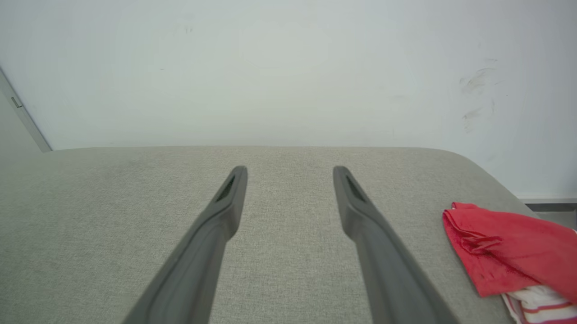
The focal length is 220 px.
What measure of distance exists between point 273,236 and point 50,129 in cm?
99.5

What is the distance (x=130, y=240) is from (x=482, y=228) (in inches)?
17.04

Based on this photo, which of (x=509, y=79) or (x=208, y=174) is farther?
(x=509, y=79)

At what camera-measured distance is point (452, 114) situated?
610 millimetres

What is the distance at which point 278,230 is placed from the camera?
28.8 centimetres

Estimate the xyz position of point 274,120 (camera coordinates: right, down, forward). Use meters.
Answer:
(-0.040, -0.118, 0.663)

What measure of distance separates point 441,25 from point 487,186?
1.284ft

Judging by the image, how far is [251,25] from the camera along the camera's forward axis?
1.789 feet

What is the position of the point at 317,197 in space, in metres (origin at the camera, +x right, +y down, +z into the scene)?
(0.046, 0.059, 0.340)

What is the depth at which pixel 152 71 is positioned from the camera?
62.4 centimetres

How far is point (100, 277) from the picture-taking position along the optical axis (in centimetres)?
24.0

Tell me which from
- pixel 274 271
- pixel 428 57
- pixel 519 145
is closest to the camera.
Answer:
pixel 274 271

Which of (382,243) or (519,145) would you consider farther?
(519,145)

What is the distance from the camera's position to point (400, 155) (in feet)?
1.518

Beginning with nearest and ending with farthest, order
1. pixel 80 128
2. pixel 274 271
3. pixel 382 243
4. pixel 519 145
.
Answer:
pixel 382 243 → pixel 274 271 → pixel 519 145 → pixel 80 128

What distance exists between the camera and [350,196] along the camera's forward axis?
0.292 ft

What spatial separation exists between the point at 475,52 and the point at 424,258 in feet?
1.847

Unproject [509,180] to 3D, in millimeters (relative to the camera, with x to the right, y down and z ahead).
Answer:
(732, 69, 700)

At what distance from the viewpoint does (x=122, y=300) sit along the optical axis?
0.220m

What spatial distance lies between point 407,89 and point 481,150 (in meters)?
0.321

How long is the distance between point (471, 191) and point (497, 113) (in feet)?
1.377

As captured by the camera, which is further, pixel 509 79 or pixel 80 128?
pixel 80 128

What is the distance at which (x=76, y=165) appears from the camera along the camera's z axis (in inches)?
18.51
